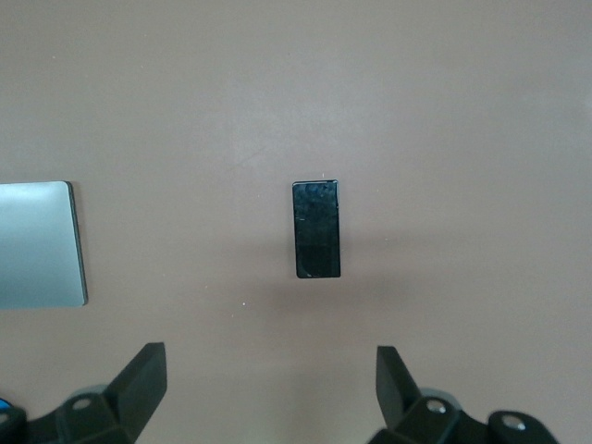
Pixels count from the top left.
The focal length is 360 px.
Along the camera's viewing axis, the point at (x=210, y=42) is 55 centimeters out.
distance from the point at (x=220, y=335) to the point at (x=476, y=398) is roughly 46 centimeters
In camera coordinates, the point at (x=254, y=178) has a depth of 57 centimeters.
